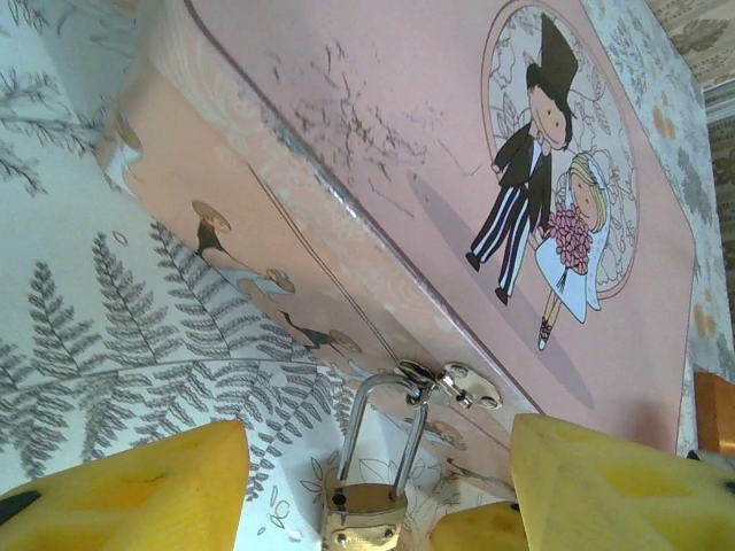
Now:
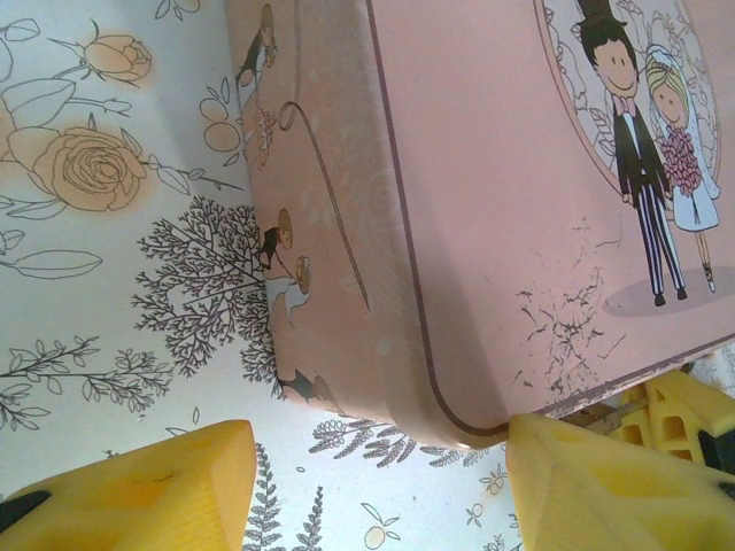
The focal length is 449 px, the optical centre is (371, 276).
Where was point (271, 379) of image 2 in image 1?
hidden
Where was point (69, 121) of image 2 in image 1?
out of view
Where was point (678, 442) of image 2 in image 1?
hidden
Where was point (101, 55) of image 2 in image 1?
out of view
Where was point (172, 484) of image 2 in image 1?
on the gripper
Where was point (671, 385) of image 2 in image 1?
hidden
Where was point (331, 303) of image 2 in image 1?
hidden
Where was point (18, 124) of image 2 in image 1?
out of view
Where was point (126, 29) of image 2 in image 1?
out of view
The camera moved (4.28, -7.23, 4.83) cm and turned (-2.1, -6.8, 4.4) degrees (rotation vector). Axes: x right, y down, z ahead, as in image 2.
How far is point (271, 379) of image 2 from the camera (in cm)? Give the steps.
Match in image 1: hidden, so can't triangulate
Depth: about 15.4 cm
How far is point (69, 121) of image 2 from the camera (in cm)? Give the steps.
Match in image 1: out of view, so can't triangulate
Depth: about 13.4 cm
